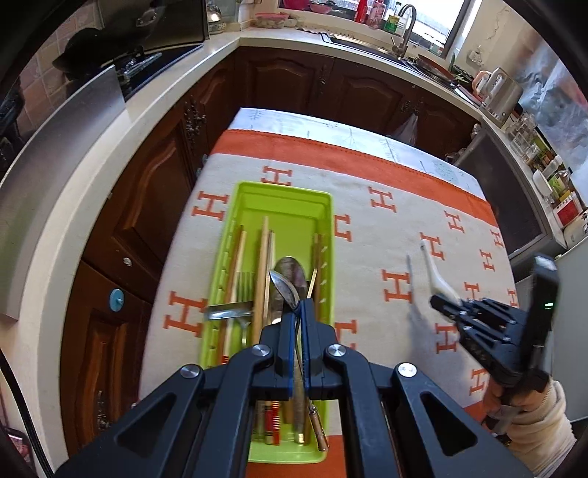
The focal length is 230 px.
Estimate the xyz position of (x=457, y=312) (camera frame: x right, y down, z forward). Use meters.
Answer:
(0.188, 0.072, 0.200)

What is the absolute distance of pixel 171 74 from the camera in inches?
12.31

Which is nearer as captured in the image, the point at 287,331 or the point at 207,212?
the point at 287,331

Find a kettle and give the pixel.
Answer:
(499, 96)

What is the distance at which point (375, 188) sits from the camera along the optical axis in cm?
36.2

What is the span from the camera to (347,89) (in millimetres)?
709

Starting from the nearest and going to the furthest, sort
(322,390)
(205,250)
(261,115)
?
(322,390) → (205,250) → (261,115)

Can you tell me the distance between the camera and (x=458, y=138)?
791mm

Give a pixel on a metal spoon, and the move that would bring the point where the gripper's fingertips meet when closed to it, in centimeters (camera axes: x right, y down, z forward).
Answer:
(284, 289), offset (-0.4, -1.2, -0.5)

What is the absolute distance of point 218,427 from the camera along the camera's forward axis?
0.04 m

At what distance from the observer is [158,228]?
0.41m

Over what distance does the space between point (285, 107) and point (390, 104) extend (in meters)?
0.44

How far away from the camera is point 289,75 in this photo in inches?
26.46

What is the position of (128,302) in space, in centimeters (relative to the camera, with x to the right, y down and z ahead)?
(-28.8, 9.4, 31.3)

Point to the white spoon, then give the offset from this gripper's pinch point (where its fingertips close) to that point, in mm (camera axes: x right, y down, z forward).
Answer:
(434,279), offset (189, 6, 126)

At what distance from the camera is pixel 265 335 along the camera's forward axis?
93mm

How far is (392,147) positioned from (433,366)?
447mm

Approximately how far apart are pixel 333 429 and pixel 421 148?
1159 millimetres

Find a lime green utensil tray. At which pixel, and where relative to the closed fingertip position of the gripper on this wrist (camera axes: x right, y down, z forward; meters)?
[323, 205], offset (0.041, -0.091, 0.155)

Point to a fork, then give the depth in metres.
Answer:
(242, 285), 0.252 metres

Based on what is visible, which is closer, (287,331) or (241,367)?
(241,367)

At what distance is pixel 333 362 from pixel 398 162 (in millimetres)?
466

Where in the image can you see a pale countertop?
(92, 183)
